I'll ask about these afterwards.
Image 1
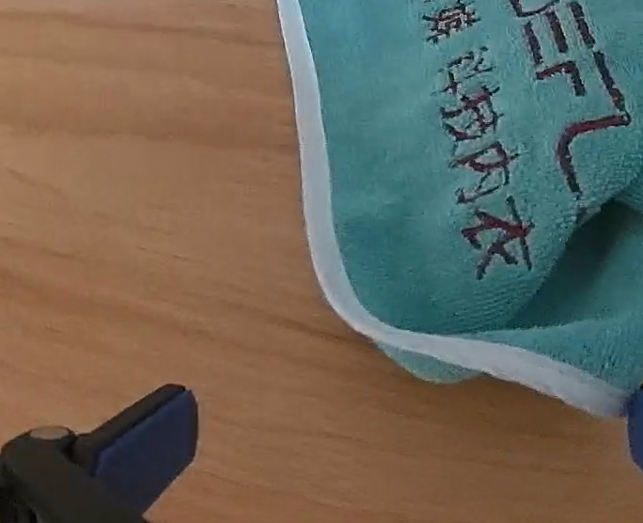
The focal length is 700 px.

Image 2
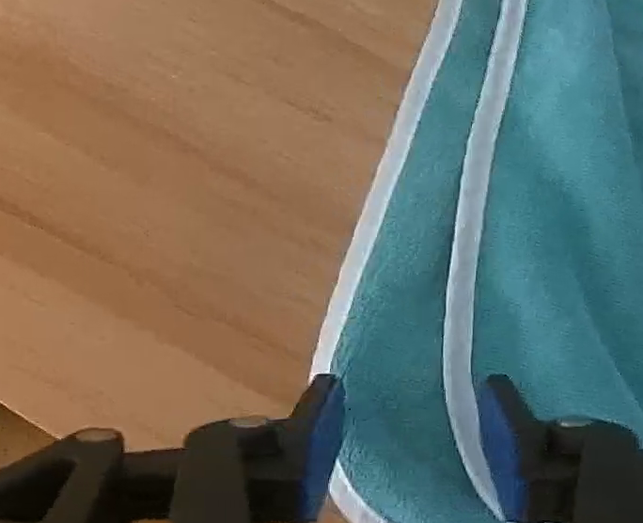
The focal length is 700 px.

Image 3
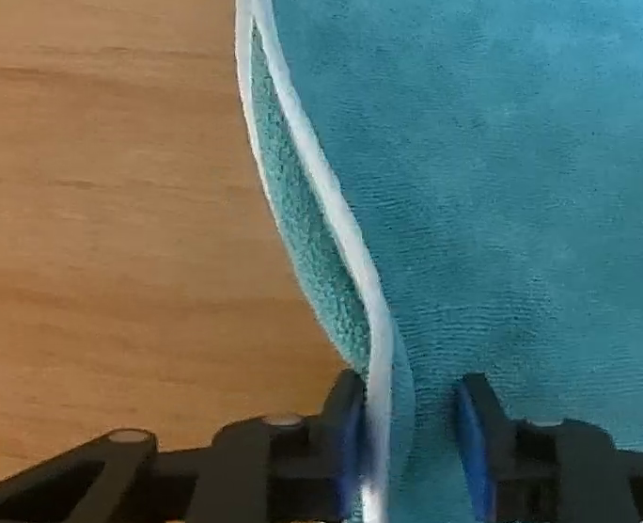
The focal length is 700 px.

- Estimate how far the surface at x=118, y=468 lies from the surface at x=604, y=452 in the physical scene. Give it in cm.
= 6.3
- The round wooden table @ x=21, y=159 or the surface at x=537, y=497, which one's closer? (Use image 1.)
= surface at x=537, y=497
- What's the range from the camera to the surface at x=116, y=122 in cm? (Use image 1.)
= 23.1
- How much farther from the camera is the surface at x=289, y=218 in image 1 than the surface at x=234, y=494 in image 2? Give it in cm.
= 12.7
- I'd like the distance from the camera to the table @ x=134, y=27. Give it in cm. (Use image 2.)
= 18.6
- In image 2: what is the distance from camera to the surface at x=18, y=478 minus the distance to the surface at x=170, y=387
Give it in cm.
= -7.5
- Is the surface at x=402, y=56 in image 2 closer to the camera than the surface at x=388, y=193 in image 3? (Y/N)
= N
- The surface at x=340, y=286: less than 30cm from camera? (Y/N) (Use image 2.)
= Y
